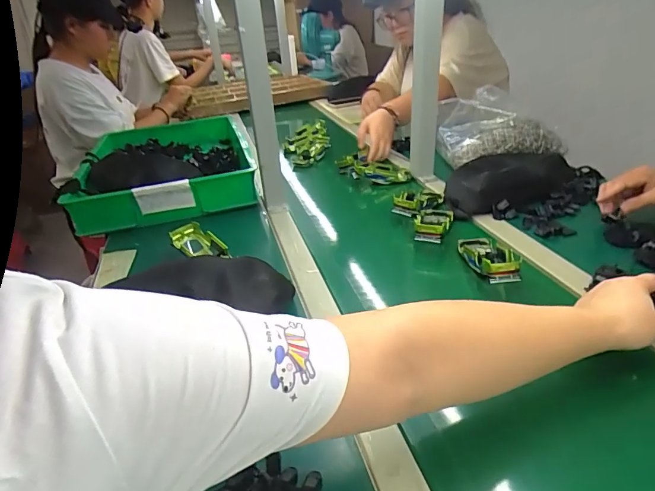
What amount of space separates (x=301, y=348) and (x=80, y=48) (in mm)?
1332

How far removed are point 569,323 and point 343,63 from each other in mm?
2609

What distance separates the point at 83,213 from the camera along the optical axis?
2.506 feet

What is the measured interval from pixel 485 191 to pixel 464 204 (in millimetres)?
42

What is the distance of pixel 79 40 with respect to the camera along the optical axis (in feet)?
3.889

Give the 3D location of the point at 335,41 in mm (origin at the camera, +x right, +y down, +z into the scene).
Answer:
(41, -1048, 2118)

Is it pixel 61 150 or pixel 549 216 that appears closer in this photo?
pixel 549 216

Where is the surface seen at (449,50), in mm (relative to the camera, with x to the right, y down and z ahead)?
(342, -546, 1157)

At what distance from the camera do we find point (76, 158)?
1238 mm

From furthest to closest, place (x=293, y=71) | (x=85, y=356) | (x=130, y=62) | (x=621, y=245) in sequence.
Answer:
(x=293, y=71) → (x=130, y=62) → (x=621, y=245) → (x=85, y=356)

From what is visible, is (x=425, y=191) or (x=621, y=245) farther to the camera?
(x=425, y=191)

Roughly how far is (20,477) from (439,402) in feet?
0.874

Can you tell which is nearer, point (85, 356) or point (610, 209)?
point (85, 356)

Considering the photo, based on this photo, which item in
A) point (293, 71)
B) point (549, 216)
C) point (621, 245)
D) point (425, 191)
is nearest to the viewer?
point (621, 245)

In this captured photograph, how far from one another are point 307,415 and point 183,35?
2823 mm

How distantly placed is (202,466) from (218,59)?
6.657 feet

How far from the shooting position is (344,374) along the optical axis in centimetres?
27.4

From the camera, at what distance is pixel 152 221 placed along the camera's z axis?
784 millimetres

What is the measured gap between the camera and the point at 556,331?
1.217 feet

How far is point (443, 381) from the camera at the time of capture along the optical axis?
0.318 metres

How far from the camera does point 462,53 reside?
1.170m

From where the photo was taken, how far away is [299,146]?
115.3 centimetres

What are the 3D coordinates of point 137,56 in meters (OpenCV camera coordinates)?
(-0.794, -0.789, 1.724)
